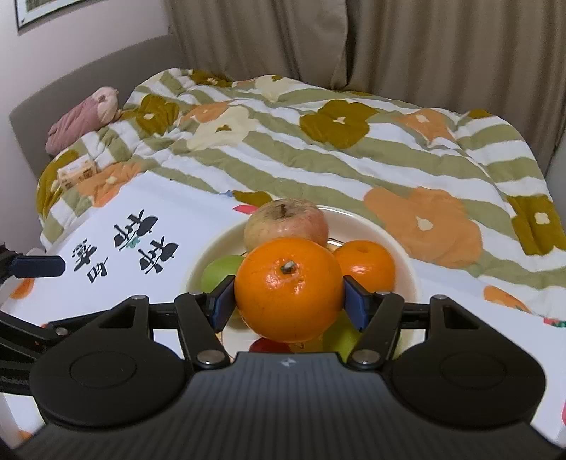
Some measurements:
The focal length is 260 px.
depth from camera for the spot at (499, 131)
Give it in centimeters. The camera is 63.4 cm from the spot at (499, 131).
Along the viewing direction, how far away is the spot at (437, 47) in centimeters? I'd say 79.1 cm.
Camera-to-spot at (251, 246) range in centimeters? It's 21.2 cm away.
What depth does the camera see the spot at (490, 275) at in centimeters? The depth is 39.2 cm.
Report the depth value at the spot at (109, 183). Give it in centimeters. I'd estimate 74.1 cm.
How far back from the lens is the spot at (408, 226) in centimeters? It's about 50.6 cm away.
